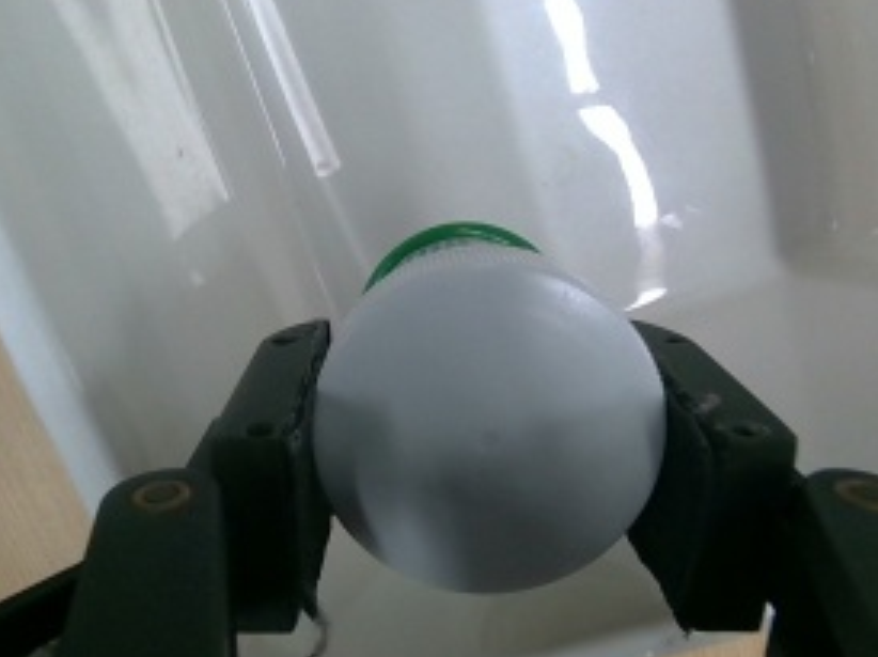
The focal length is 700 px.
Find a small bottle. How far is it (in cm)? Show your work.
Location: (488, 415)
Opposite edges: (380, 559), (585, 289)
Apparent size = √((585 − 380)² + (559 − 289)²) = 339 px
Physical size ≈ 4.1 cm
Depth = focal length × physical size / apparent size = 700 × 4.1 / 339 = 8.5 cm
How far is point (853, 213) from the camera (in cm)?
19.6
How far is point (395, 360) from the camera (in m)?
0.081
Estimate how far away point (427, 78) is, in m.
0.196
